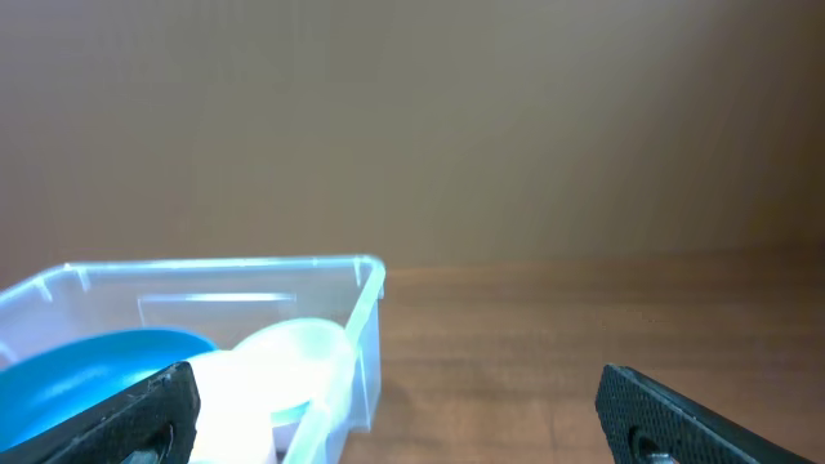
Measured left/right from the fingertips, the container at 222,298 sits 198mm left.
The depth at the container at 222,298 is 439mm.
